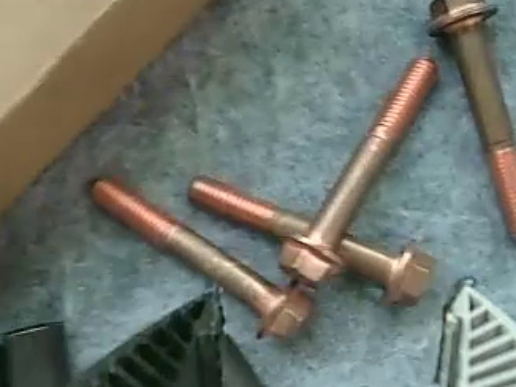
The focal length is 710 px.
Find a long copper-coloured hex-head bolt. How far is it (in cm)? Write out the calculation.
Position in the image: (284, 308)
Endpoints: (106, 211), (302, 325)
Size in the image = sqrt((302 - 106)^2 + (325 - 211)^2) = 227 px
True size ≈ 7.0 cm
Distance = focal length * true size / size in the image = 710 * 7.0 / 227 = 21.9 cm
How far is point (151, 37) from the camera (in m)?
0.205
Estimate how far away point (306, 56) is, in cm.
21.9
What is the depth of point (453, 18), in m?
0.204
